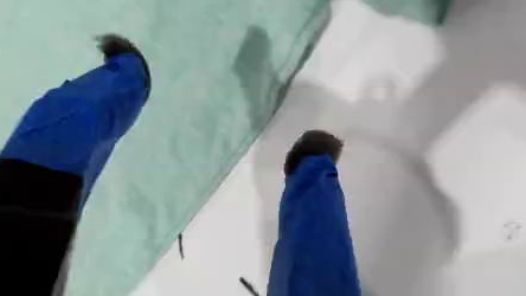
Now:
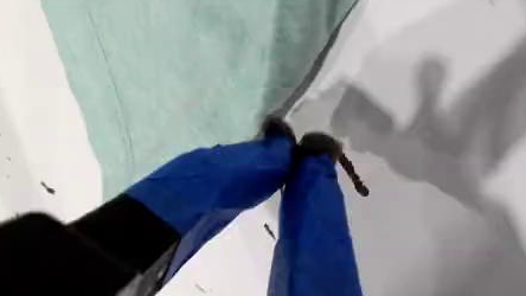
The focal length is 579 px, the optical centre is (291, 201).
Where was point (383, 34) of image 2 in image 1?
[271, 206]
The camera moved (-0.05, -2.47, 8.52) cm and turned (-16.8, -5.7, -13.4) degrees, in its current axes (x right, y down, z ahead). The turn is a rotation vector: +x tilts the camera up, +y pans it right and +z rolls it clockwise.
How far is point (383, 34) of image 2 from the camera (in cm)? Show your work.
In image 1: (271, 206)
Lens distortion: small
Corrected for the turn = (271, 206) rotated by (16.8, 5.7, 13.4) degrees = (349, 35)
Shift in x = 349 − 383 = -34 px
Pixels from centre = 349 − 291 = 58 px
Depth = (focal length × move right − pixels from centre × move ahead) / shift = (579 × (-0.05) − 58 × 8.52) / (-34) = (-28.95 − 494.16) / (-34) = -523.11 / (-34) = 15.4 cm
